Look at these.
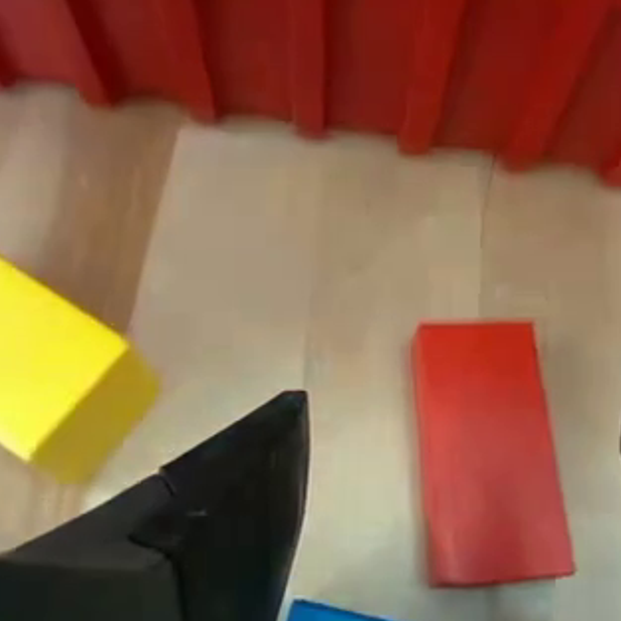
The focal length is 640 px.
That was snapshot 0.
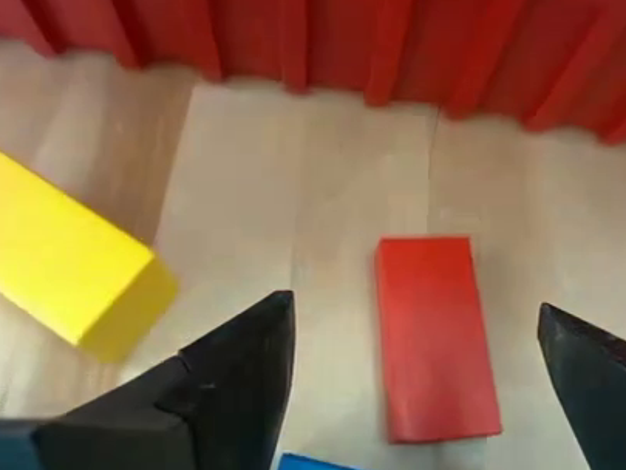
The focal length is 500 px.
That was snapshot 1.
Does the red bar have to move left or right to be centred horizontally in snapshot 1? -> left
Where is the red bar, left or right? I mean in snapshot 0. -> right
